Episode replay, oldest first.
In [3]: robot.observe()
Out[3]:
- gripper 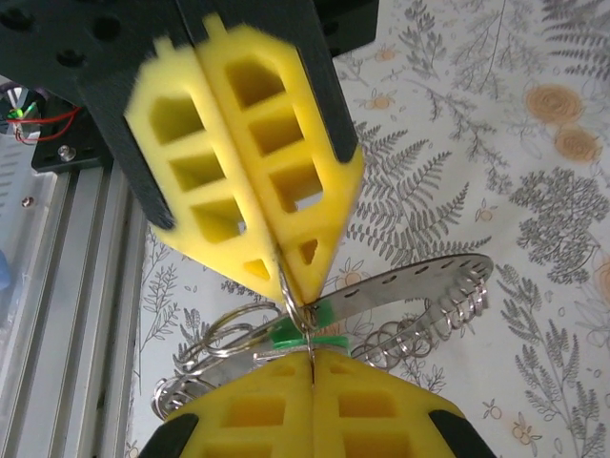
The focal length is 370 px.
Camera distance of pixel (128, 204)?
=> approx. 29.5 centimetres
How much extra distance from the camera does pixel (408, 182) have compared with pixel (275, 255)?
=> approx. 18.3 centimetres
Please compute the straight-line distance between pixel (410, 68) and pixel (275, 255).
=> approx. 29.2 centimetres
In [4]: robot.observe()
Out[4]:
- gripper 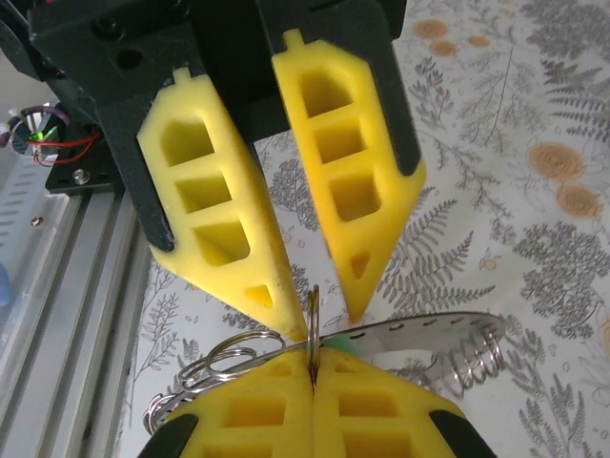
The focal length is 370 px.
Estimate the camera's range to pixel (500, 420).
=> approx. 20.0 centimetres
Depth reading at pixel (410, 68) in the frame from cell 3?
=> approx. 32.0 centimetres
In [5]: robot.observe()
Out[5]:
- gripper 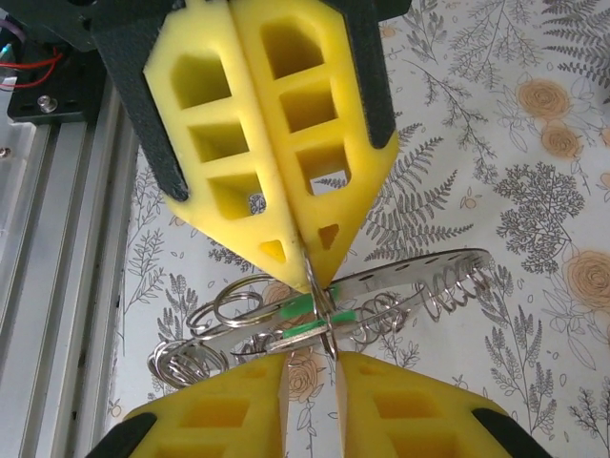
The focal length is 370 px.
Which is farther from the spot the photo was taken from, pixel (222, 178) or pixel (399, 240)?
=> pixel (399, 240)
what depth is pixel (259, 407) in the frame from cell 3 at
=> approx. 7.2 centimetres
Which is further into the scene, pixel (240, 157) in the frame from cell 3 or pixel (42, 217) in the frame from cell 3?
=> pixel (42, 217) in the frame from cell 3
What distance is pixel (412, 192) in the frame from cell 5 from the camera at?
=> approx. 26.3 centimetres
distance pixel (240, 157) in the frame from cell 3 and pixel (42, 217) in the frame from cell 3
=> approx. 29.3 centimetres
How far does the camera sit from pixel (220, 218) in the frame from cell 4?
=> approx. 8.2 centimetres
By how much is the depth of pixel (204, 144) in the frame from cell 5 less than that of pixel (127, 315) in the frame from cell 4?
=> 18.4 centimetres
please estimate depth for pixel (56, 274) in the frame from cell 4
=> approx. 27.9 centimetres
